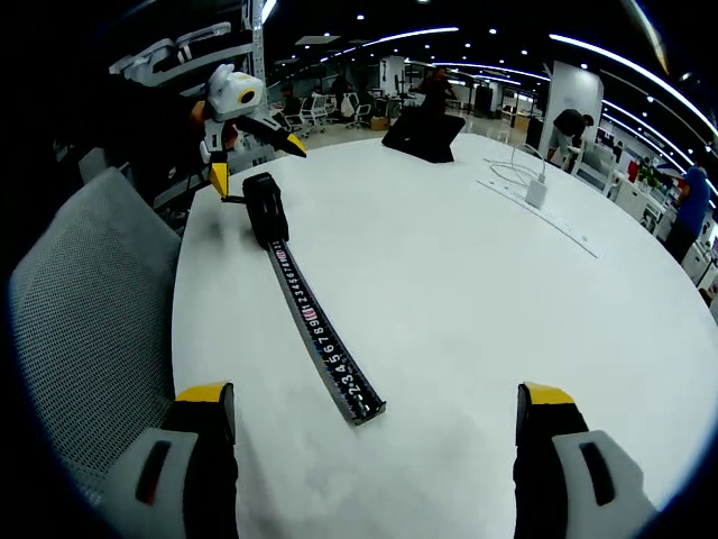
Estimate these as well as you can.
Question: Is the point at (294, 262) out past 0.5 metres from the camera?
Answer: no

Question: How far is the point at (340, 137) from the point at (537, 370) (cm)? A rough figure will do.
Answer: It's about 423 centimetres.

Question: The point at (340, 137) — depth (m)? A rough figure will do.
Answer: Close to 3.56 metres.

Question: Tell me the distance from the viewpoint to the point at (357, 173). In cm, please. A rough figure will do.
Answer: Around 47 centimetres.

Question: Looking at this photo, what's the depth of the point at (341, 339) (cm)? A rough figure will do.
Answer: Around 20 centimetres.

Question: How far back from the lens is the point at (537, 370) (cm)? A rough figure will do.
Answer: About 17 centimetres.

